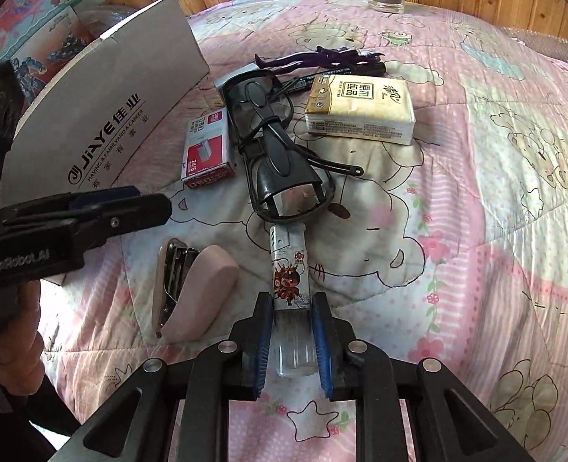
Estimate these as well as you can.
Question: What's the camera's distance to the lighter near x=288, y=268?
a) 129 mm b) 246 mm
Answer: a

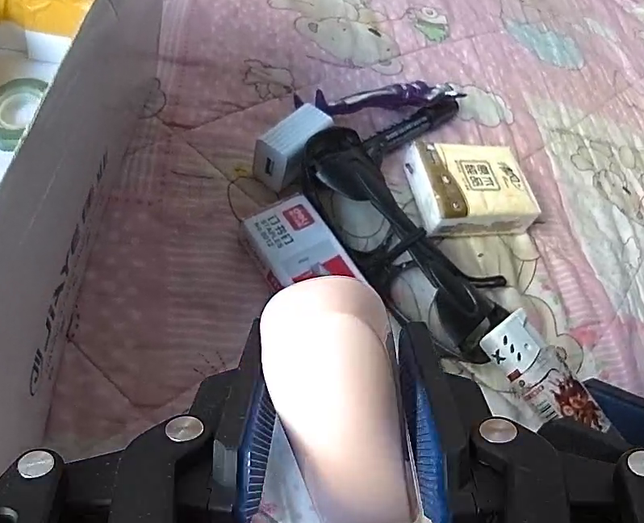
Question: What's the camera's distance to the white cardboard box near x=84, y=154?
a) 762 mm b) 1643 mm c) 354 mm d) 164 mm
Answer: d

